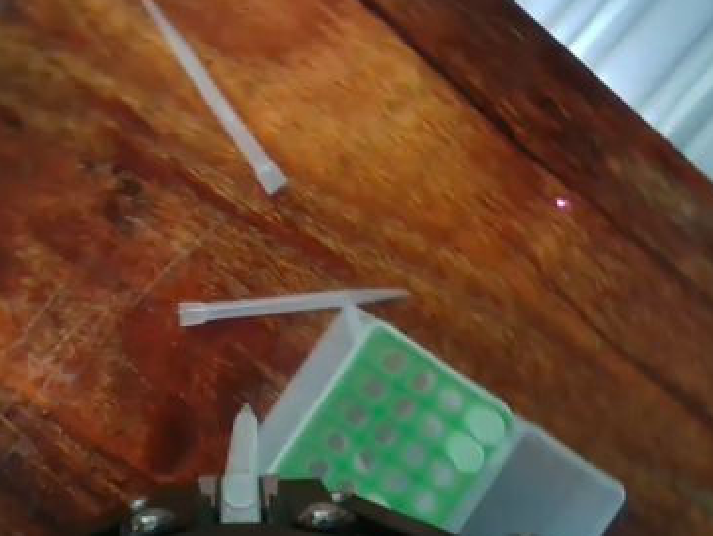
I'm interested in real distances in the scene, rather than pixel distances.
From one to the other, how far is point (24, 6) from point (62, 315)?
0.644 ft

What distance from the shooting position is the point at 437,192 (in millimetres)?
587

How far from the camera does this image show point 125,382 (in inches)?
22.25

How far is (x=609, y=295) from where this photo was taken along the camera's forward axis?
0.608 meters

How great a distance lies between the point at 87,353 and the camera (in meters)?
0.560

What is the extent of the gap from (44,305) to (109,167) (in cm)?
9.8

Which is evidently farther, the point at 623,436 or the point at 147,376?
the point at 623,436

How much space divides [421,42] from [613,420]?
0.277 meters

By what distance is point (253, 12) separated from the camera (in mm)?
561

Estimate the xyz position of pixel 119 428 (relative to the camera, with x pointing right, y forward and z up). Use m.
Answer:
(-0.153, 0.566, -0.104)

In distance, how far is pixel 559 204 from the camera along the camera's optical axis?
59.9 cm

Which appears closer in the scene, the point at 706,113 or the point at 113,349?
the point at 113,349

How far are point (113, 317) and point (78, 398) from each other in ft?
0.188

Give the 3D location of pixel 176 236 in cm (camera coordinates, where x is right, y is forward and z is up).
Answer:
(-11.5, 56.4, 2.0)

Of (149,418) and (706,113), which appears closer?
(149,418)

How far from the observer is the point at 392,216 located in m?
0.583

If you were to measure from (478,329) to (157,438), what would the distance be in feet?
0.726

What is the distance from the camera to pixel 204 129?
0.562 m

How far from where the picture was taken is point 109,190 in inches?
21.87

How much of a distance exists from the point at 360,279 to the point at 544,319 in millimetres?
123

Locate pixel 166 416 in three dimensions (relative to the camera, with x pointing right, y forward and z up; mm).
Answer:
(-122, 570, -96)
